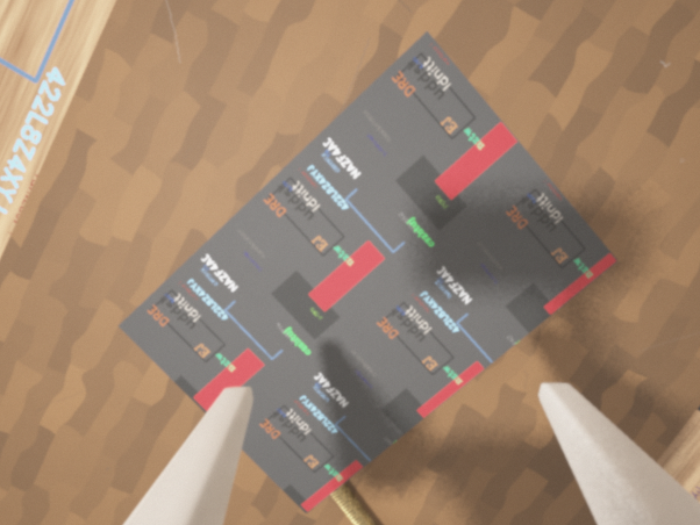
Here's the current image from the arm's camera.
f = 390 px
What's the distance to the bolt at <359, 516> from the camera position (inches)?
8.5 in
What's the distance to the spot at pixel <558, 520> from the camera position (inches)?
8.9 in
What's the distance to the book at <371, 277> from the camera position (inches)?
7.1 in
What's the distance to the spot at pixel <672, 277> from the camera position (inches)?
8.1 in
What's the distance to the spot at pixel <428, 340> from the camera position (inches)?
7.2 in
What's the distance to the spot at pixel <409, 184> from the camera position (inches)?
6.9 in
